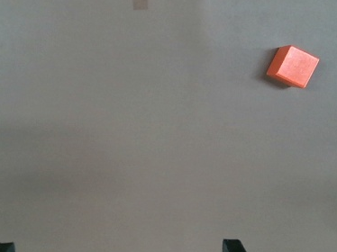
**The orange cube at (293, 66) width in millimetres? No need to be exact.**
about 63 millimetres

**Along the viewing direction, how far away is the orange cube at (293, 66) in millimetres? No need to be exact.**
about 518 millimetres

